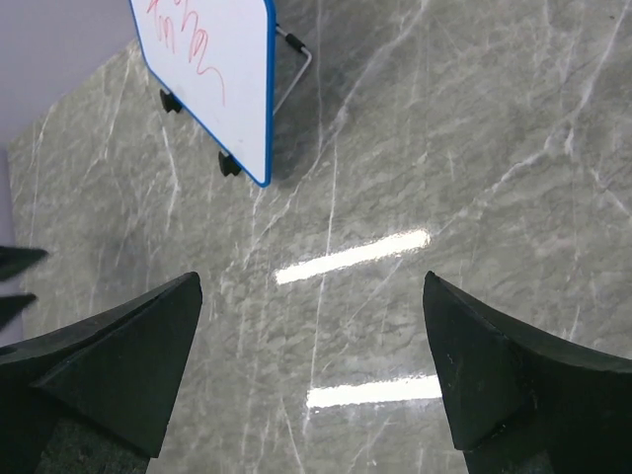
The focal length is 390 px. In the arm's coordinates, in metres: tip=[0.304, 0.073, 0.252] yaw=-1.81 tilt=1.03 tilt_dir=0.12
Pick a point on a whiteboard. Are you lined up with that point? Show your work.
Whiteboard: at (207, 48)
Spot straight below the gripper: (452, 268)
Gap right in the picture ~ -0.207 m
Gap up in the picture ~ 0.217 m
Picture right, in the arm's axes = (cos(yaw), sin(yaw)) = (cos(-1.81), sin(-1.81)) = (-0.237, -0.972)
Picture up, in the arm's axes = (-sin(yaw), cos(yaw)) = (0.972, -0.237)
Move = gap right * picture right + gap up * picture up = -0.207 * (-0.237, -0.972) + 0.217 * (0.972, -0.237) = (0.260, 0.150) m
New position = tip + move = (0.304, 0.073) + (0.260, 0.150) = (0.564, 0.223) m
Distance to move = sqrt(0.260**2 + 0.150**2) = 0.300 m
Lined up (within 0.02 m)? 0.300 >= 0.02, so no
